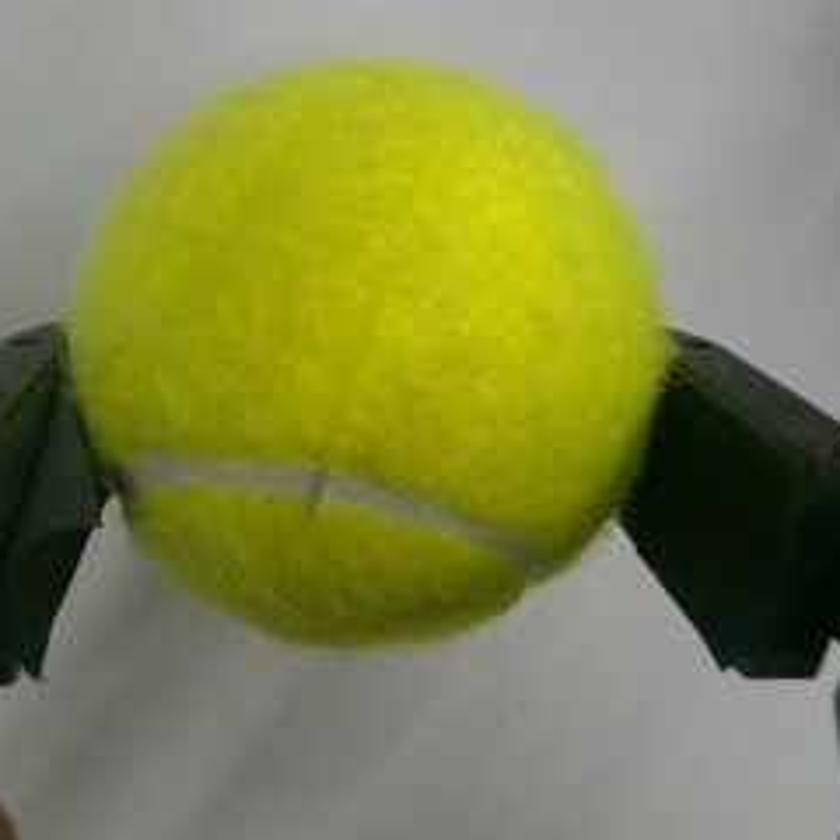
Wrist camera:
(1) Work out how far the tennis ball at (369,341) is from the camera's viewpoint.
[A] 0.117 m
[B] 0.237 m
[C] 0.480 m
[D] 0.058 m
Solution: D
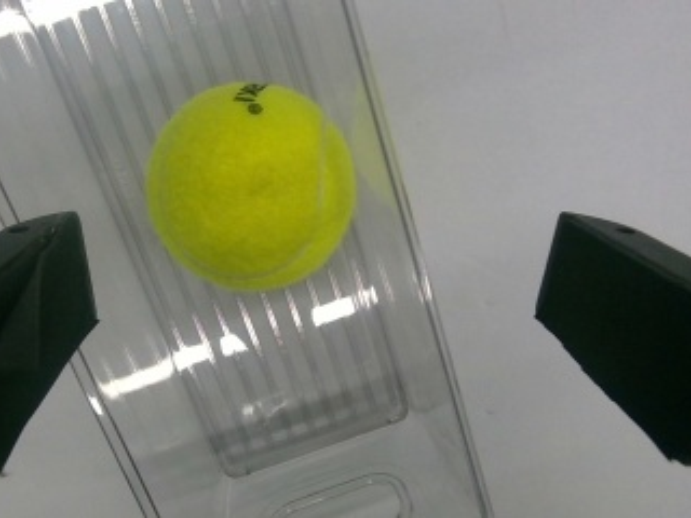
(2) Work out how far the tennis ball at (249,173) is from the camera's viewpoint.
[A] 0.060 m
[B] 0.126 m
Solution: B
